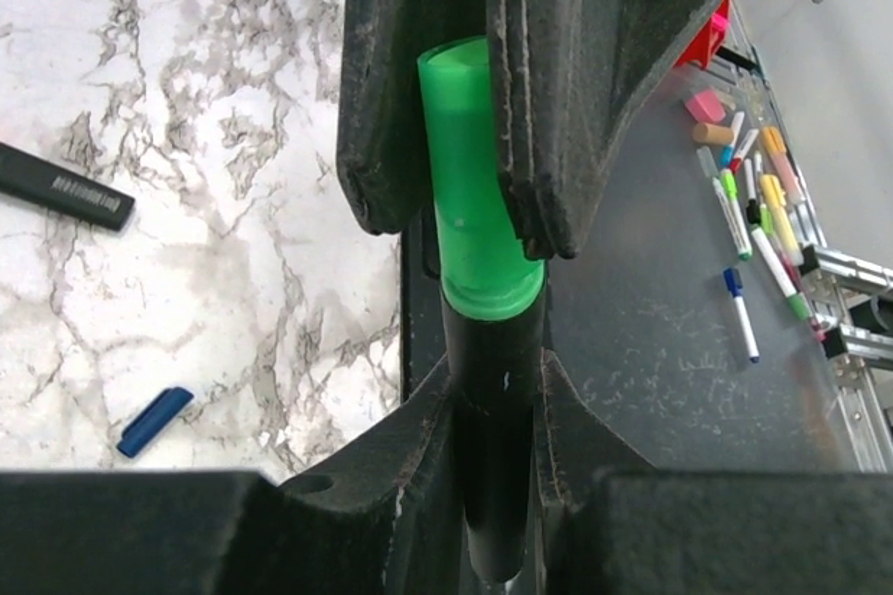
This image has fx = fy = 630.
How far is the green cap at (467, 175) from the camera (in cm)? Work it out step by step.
Actual size: about 3.9 cm
Endpoints: (435, 50), (504, 318)
Size in the image = sqrt((504 - 435)^2 + (318 - 50)^2) = 277 px
Depth = focal length * actual size / size in the image = 630 * 3.9 / 277 = 8.9 cm
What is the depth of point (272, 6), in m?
0.504
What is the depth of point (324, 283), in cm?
42.4
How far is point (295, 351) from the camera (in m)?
0.393
